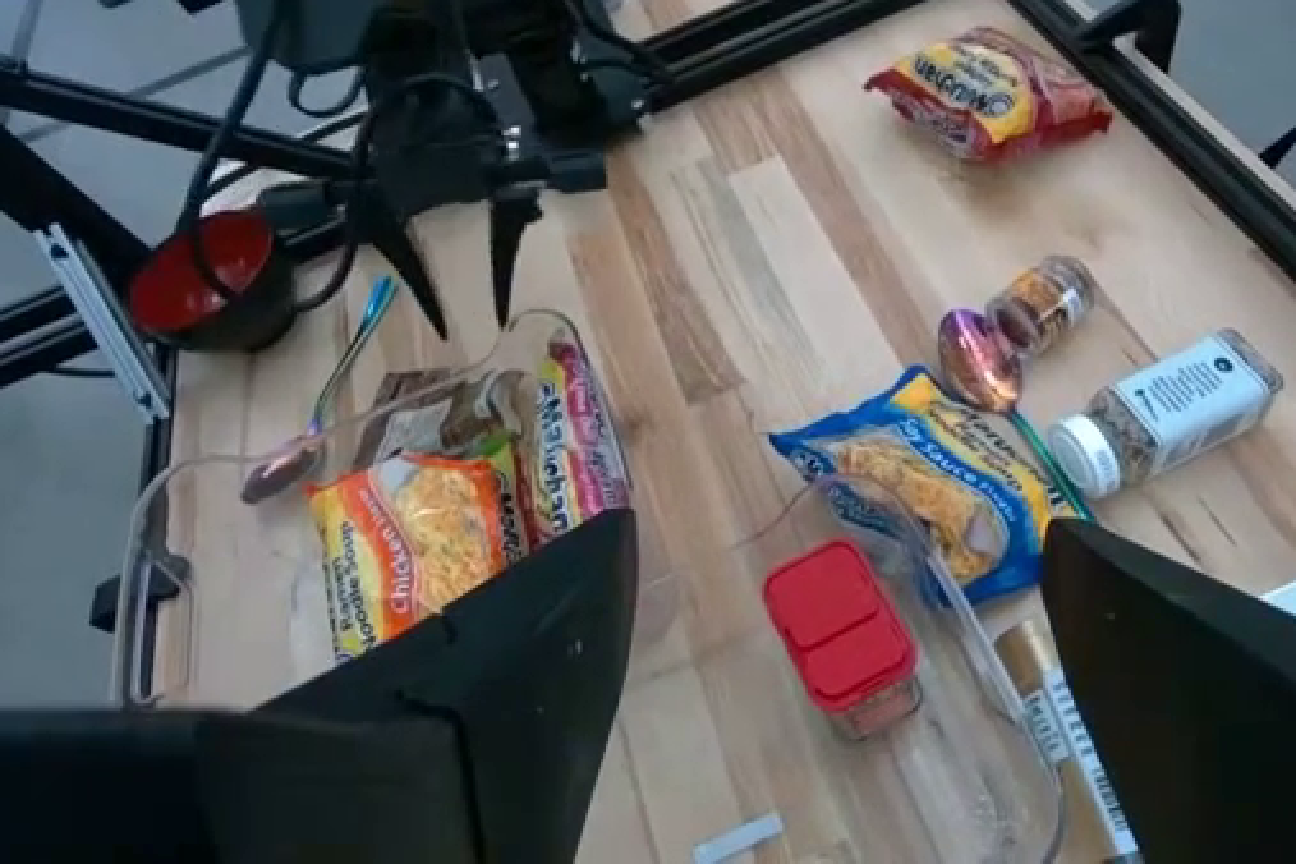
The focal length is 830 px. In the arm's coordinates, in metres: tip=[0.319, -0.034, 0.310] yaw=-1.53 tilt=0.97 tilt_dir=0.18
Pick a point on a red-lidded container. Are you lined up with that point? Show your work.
Red-lidded container: pixel (832, 612)
Spot straight below the gripper: (937, 846)
Offset right in the picture ≈ -0.032 m
Offset up in the picture ≈ 0.080 m
Picture right, in the arm's axes = (cos(yaw), sin(yaw)) = (cos(-1.53), sin(-1.53)) = (0.041, -0.999)
Picture up, in the arm's axes = (-sin(yaw), cos(yaw)) = (0.999, 0.041)
Move = offset right × picture right + offset up × picture up = -0.032 × (0.041, -0.999) + 0.080 × (0.999, 0.041) = (0.079, 0.035) m
Goal = tip + move = (0.319, -0.034) + (0.079, 0.035) = (0.398, 0.001) m
Distance to move = √(0.079² + 0.035²) = 0.086 m
Lined up (within 0.02 m)? 0.086 ≥ 0.02, so no
